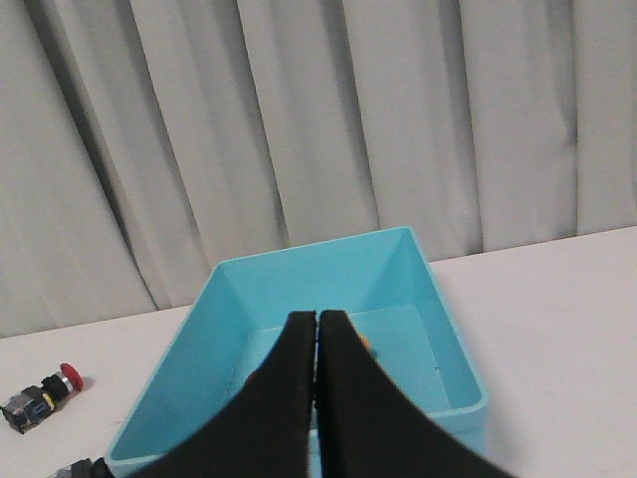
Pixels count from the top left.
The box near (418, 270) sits 52.7 cm from the camera.
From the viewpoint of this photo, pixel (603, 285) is 57.1 cm away.
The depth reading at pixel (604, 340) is 48.5 cm.
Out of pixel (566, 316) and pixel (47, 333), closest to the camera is pixel (566, 316).
